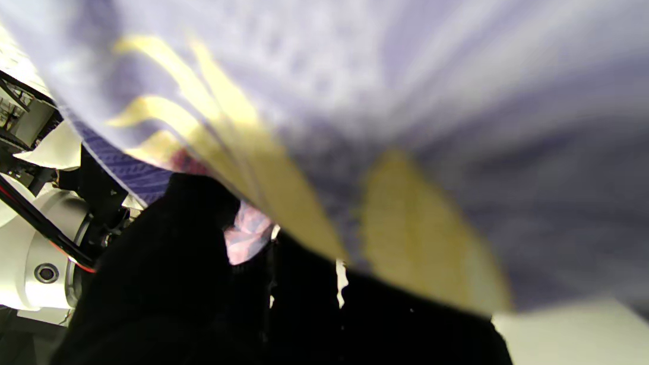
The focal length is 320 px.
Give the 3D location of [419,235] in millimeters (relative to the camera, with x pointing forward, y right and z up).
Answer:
(84, 24, -14)

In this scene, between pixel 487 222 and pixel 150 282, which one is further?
pixel 487 222

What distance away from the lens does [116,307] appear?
5.5 cm

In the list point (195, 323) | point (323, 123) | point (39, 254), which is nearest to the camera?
point (195, 323)

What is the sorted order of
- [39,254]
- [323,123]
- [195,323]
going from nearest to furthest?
[195,323] → [323,123] → [39,254]

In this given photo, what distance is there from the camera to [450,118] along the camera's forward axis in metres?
0.072

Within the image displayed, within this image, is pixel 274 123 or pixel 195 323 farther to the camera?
pixel 274 123

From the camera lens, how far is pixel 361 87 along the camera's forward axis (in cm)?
7.5

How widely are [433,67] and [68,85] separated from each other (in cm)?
9.9

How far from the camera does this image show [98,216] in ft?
0.635

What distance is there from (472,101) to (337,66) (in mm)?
29

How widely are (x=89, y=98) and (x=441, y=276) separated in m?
0.111

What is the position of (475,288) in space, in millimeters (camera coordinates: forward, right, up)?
(84, 38, -27)

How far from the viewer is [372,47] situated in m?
0.070

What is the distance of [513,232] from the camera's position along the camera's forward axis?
0.262ft

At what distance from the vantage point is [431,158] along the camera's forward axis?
0.254 feet

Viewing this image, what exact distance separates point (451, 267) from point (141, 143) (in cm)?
9.7

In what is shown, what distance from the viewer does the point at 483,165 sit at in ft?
0.245

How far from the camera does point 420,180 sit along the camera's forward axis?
0.080m

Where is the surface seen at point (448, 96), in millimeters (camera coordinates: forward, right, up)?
(70, 26, 18)

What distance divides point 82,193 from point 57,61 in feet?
0.450
